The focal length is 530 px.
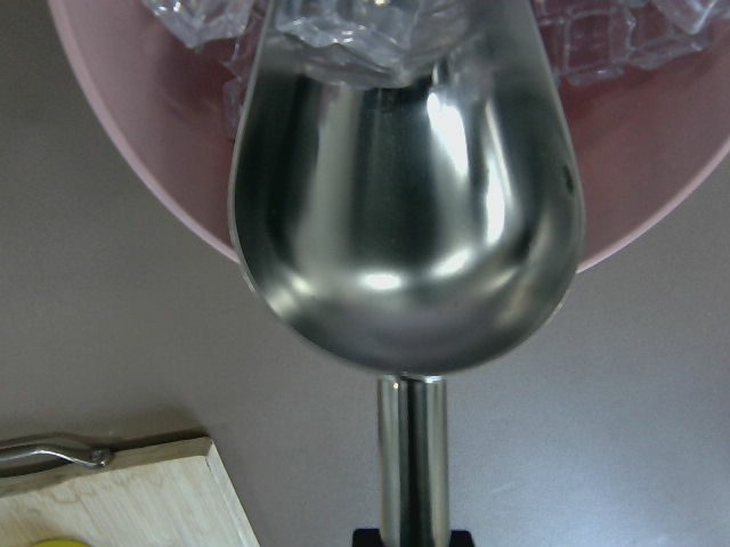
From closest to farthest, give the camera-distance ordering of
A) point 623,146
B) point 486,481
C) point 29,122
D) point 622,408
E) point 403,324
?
point 403,324, point 623,146, point 29,122, point 622,408, point 486,481

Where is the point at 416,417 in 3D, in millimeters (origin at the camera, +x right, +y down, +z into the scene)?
(13, 36, 132)

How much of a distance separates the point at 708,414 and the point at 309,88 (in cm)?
33.6

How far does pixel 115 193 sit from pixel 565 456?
313 mm

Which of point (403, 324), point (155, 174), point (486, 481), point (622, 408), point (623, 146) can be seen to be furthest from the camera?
point (486, 481)

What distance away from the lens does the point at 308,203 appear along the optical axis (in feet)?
0.451

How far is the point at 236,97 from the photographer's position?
0.641 feet

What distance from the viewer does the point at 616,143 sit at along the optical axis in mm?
189

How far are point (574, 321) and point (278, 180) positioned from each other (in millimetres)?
222

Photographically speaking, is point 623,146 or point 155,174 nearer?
point 155,174

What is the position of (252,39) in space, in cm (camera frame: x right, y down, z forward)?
(-3.9, -8.1, 18.3)

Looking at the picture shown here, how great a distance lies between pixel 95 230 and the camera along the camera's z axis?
261 millimetres

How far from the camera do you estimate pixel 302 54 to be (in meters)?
0.149

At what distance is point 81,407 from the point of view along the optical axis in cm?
30.7

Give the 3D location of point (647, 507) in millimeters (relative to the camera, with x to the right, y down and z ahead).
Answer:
(200, 168, 375)

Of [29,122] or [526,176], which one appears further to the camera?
[29,122]

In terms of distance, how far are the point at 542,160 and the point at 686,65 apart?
0.257ft

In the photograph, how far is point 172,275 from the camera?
274 millimetres

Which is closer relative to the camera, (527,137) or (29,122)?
(527,137)

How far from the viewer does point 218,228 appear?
16.8 cm

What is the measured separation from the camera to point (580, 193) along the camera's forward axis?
143 mm

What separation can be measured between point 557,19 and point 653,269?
0.544 feet

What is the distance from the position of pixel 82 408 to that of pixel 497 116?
0.942ft
